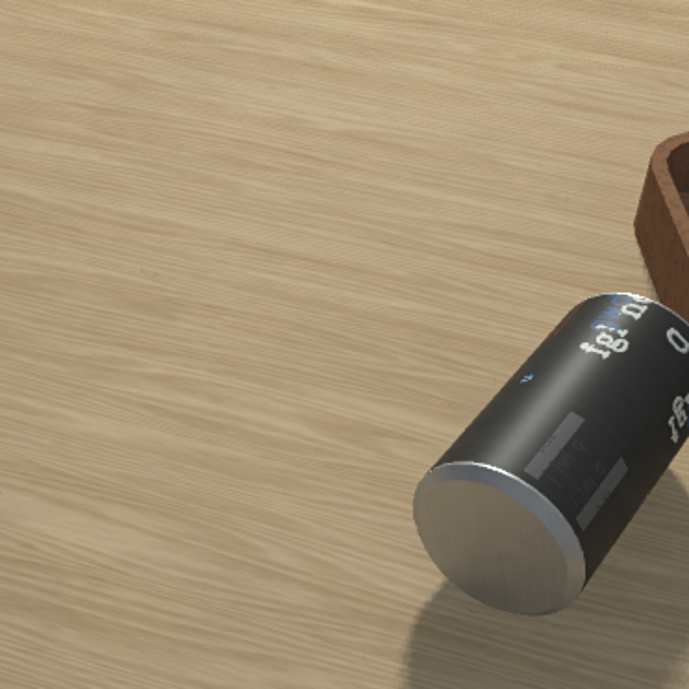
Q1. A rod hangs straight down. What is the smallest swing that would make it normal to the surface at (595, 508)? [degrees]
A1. About 53°

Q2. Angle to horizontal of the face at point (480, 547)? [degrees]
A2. About 90°

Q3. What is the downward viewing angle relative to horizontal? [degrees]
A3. About 40°

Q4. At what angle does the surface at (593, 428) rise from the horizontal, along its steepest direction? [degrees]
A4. About 21°

